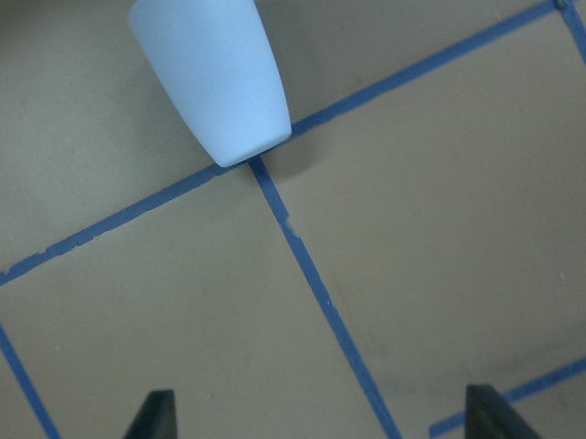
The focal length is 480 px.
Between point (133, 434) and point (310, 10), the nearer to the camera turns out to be point (133, 434).
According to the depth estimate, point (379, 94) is 0.339 m from the camera.
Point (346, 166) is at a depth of 0.342 m.
